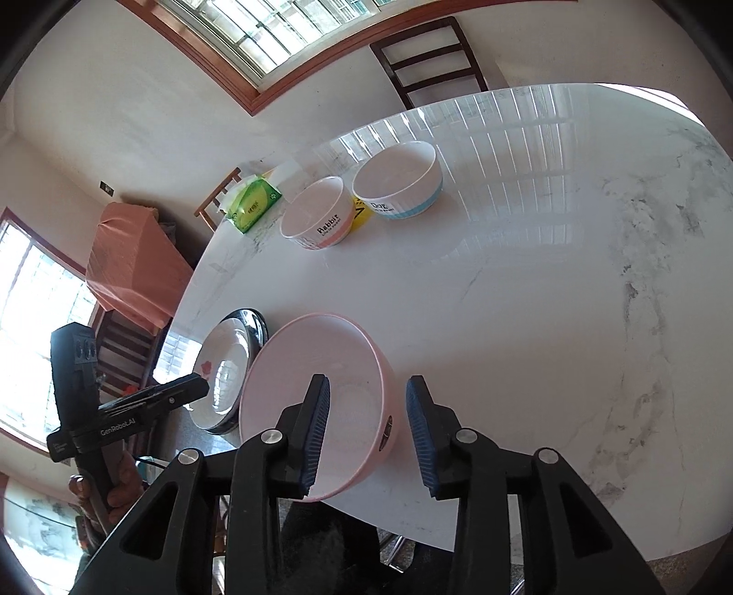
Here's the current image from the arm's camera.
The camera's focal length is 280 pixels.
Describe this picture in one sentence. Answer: A black two-fingered gripper is at a pink bowl on a white marble-patterned table, with two smaller bowls, a plate and a green packet also on the table in a room with bright windows.
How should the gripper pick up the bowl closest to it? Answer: Pinch the bowl's side wall at the rim gently with one finger inside and one outside, then lift slowly while keeping it level.
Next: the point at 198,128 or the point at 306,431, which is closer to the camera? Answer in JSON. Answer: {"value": "point at 306,431"}
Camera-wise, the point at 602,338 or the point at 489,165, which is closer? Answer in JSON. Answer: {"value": "point at 602,338"}
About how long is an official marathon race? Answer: A marathon is about 42.2 kilometres, or 26.2 miles, long.
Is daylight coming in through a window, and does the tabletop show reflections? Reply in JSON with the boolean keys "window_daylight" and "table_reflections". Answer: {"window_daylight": true, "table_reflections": true}
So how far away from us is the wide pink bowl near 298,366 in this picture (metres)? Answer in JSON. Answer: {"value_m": 0.259}
